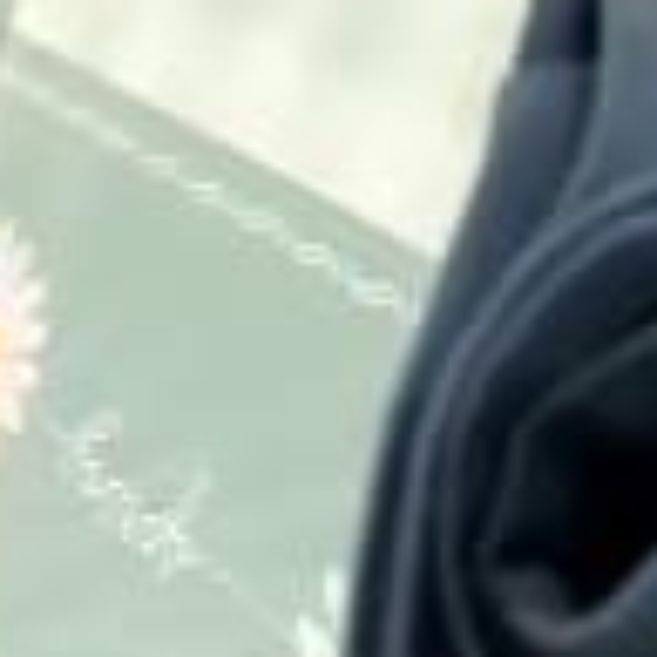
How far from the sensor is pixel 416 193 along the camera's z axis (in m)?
0.498

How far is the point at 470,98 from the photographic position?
0.488m

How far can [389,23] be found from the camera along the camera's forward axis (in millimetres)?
524

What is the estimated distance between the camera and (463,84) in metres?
0.492

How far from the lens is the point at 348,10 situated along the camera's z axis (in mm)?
540
